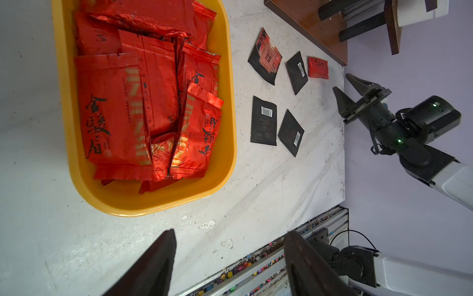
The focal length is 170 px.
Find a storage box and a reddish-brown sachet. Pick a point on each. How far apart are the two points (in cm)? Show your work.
Storage box: at (115, 198), depth ≈ 15.5 cm
Reddish-brown sachet: at (199, 128), depth ≈ 20.8 cm
Offset in the image plane ≈ 9.5 cm
Depth offset = 20.8 - 15.5 = 5.3 cm
Straight-line distance = √(offset in the image plane² + depth offset²) = √(9.5² + 5.3²) = 10.9 cm
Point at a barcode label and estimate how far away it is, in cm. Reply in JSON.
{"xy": [266, 111], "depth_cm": 35.8}
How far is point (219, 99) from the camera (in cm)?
22.3
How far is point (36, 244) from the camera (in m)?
0.156
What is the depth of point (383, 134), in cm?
38.7
